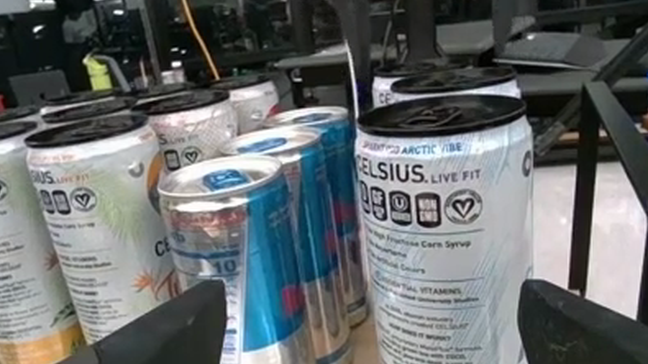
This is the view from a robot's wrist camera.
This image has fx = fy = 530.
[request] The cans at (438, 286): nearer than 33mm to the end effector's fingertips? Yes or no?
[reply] No.
